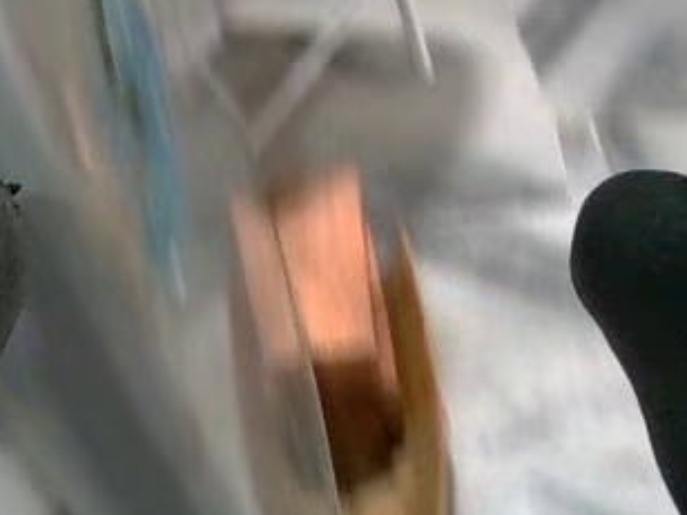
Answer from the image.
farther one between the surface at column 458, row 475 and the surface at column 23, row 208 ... the surface at column 458, row 475
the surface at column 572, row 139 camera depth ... 1.142 metres
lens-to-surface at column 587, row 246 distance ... 0.110 metres
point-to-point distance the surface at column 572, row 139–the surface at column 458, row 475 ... 0.458 metres
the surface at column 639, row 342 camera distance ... 0.099 metres
